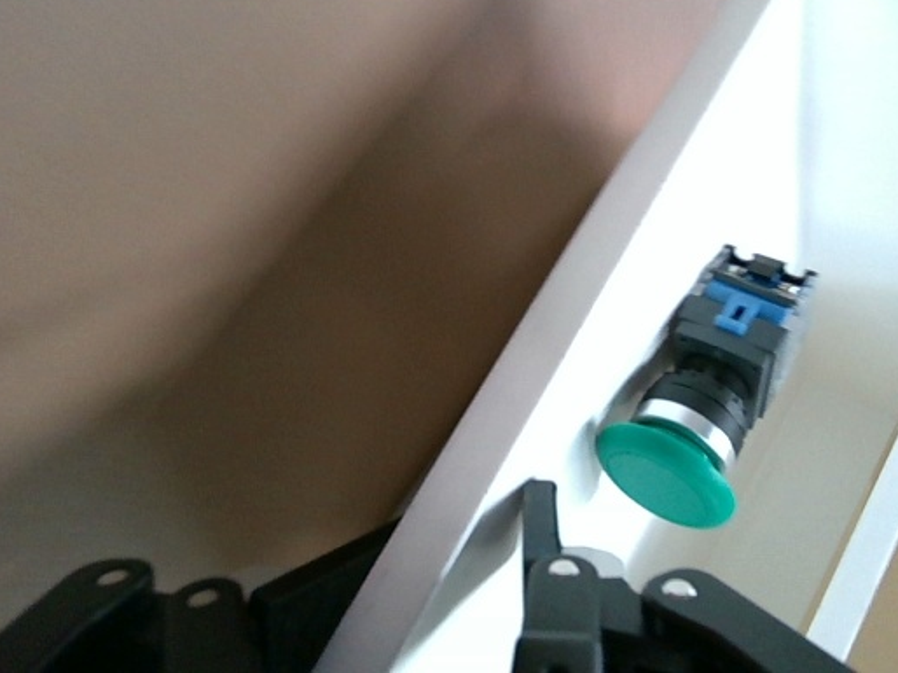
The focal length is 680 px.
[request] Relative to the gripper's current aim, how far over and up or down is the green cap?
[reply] 0.049 m to the right; 0.005 m up.
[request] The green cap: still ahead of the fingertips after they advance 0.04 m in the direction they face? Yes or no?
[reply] No.
